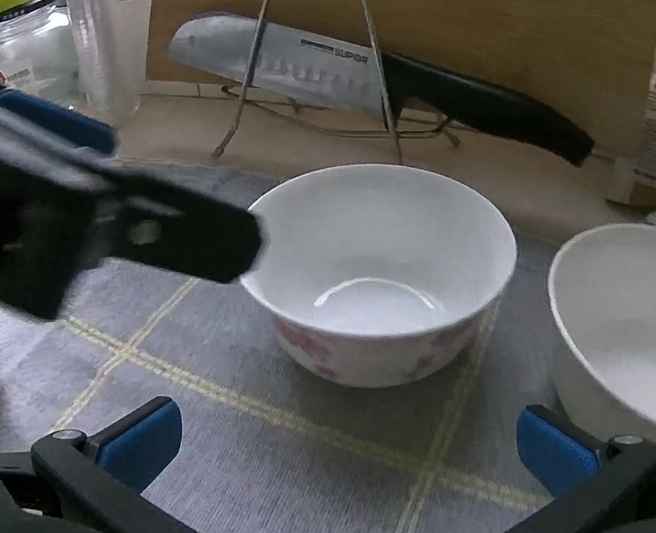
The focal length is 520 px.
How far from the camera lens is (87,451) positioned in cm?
9.0

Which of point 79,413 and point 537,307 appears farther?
point 537,307

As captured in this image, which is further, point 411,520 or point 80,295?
point 80,295

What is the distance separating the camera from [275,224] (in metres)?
0.229

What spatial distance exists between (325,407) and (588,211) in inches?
8.51

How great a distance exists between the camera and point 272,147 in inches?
15.01

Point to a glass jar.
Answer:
(25, 48)

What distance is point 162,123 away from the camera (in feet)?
1.442

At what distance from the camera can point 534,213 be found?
0.993ft

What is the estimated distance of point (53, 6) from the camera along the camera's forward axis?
43.6cm

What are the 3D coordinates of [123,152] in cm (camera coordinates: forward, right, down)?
(39.9, -16.8, -9.4)

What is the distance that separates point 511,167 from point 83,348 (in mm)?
295

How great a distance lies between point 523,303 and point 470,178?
0.121 meters

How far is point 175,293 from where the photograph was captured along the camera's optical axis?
0.861 ft

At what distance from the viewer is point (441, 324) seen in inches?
6.43

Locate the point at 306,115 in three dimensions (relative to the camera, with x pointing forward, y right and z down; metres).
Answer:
(0.423, -0.018, -0.126)

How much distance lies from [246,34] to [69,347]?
22.5 centimetres

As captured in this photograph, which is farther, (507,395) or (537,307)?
(537,307)

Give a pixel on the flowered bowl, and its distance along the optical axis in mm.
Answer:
[380,274], 253 mm
